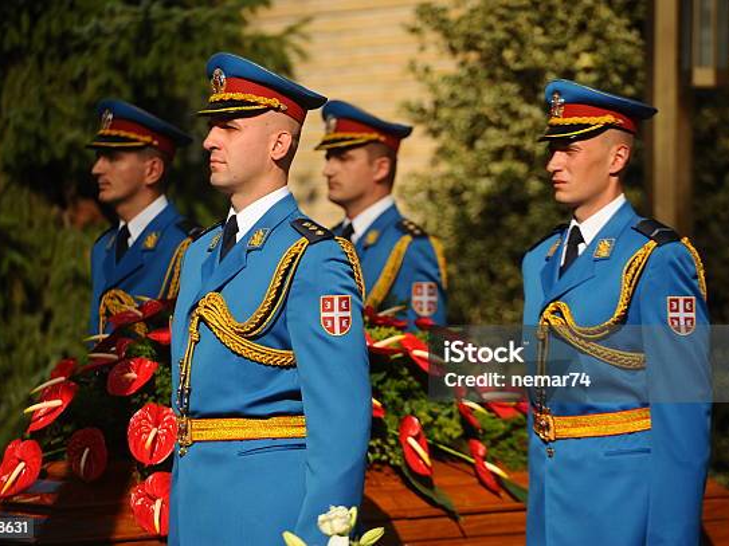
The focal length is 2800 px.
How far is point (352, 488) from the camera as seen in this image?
25.2 feet

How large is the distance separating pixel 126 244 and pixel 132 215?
0.49ft

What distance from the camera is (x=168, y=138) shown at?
14239 millimetres

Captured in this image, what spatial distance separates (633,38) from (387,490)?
1018cm

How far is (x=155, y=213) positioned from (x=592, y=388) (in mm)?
4996

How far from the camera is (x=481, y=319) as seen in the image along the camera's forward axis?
71.5 ft

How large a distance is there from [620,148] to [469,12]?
11.7m

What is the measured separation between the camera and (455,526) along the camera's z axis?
36.4 feet

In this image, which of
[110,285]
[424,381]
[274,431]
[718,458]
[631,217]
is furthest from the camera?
[718,458]

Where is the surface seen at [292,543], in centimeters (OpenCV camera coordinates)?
(-16, 61, 631)

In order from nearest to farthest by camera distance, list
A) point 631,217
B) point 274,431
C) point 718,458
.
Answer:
point 274,431 → point 631,217 → point 718,458

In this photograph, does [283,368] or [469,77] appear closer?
[283,368]

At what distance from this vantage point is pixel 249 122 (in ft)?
27.9

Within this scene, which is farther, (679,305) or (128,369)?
(128,369)

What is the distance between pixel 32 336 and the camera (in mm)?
19148

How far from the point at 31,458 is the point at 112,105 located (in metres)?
4.14

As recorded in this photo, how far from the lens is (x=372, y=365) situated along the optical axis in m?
11.6

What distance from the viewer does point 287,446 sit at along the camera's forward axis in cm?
800

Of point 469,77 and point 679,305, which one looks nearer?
point 679,305

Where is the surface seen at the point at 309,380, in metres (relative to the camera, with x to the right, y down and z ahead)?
(-0.15, 0.30, 7.80)

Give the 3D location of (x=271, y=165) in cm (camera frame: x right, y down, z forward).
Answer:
(-28, -33, 848)

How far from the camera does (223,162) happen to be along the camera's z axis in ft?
27.7

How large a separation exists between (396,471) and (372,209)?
5.07m
